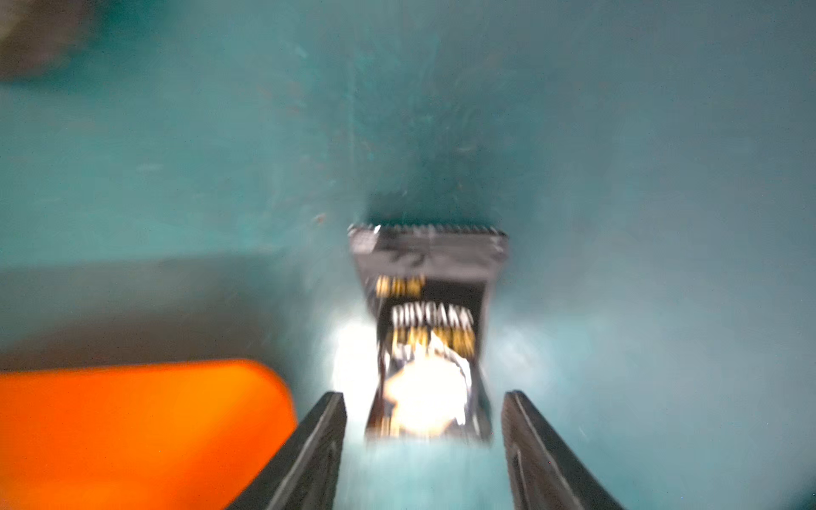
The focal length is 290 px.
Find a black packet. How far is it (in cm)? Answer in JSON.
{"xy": [429, 270], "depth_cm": 9.6}
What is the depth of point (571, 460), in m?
0.066
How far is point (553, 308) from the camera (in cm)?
11.4
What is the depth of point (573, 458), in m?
0.066
